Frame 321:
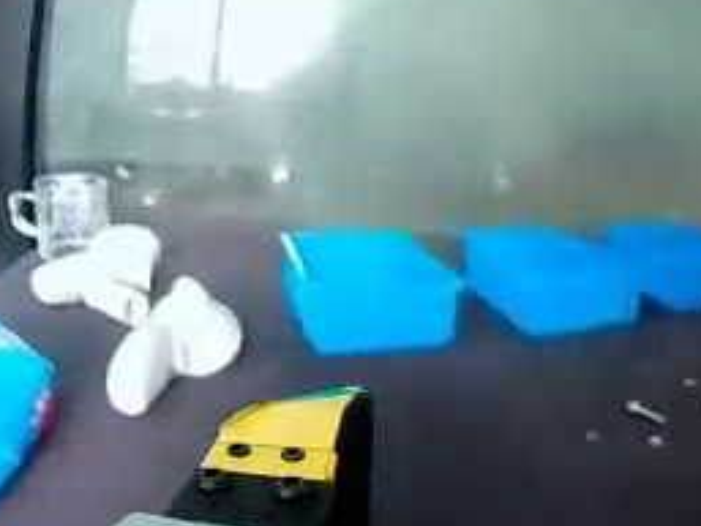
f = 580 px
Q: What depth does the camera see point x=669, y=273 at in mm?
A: 481
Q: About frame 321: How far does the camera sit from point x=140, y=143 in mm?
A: 710
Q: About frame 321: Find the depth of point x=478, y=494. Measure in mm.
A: 265
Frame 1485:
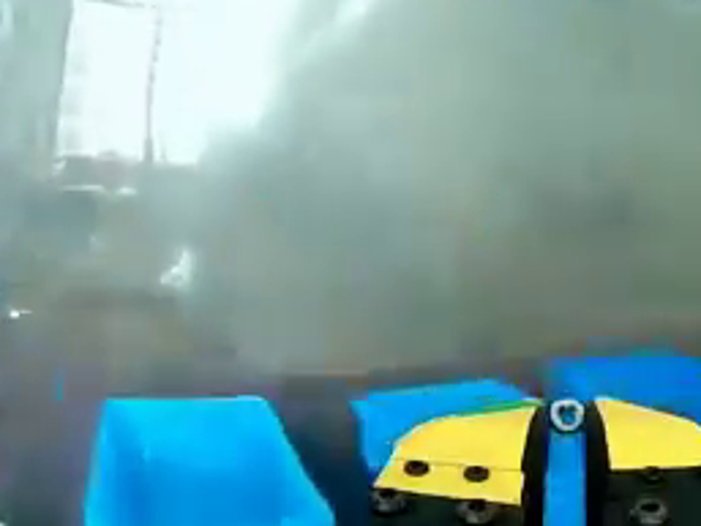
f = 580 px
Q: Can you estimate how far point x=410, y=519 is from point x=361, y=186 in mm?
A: 550
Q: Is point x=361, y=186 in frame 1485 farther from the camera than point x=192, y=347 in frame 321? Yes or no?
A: Yes.
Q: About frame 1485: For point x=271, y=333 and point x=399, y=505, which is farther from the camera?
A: point x=271, y=333
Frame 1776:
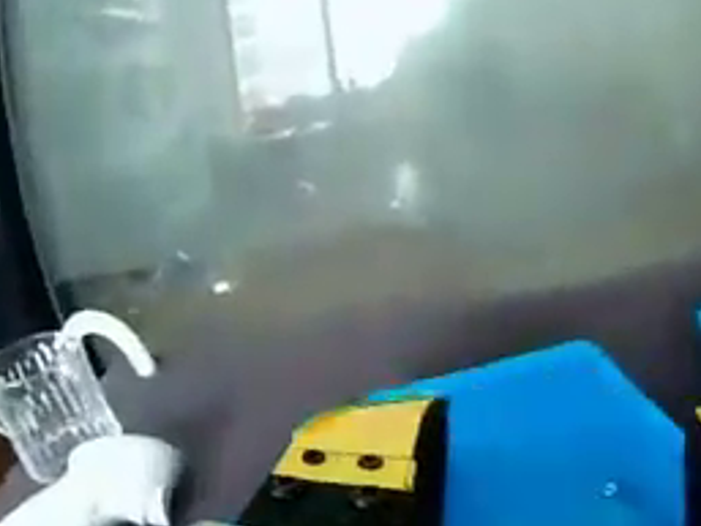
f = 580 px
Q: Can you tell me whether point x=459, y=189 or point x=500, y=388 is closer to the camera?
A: point x=500, y=388
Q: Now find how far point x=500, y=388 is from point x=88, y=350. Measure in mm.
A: 433
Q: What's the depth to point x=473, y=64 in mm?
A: 446
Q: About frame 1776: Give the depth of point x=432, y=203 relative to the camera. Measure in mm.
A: 490
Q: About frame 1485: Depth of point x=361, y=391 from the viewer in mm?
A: 581
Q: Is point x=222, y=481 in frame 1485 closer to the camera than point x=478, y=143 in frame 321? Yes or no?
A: Yes.
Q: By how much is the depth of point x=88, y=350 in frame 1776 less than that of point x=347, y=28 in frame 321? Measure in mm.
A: 149
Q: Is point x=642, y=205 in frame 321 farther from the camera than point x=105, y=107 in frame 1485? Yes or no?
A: Yes.
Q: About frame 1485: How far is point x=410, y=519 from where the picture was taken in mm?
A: 79
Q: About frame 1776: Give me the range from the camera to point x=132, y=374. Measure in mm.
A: 517
